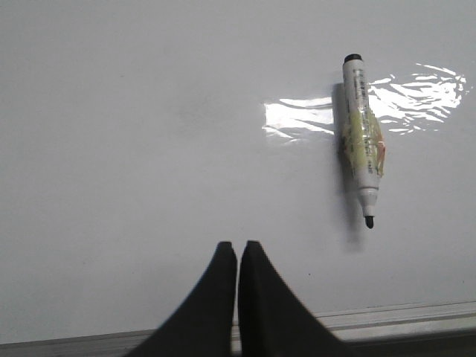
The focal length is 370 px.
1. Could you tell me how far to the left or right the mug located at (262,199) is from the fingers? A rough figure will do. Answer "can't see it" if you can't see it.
can't see it
2. In the direction the gripper is pointing, how far off is the marker? A rough figure will do. Answer "can't see it" if you can't see it.
144 millimetres
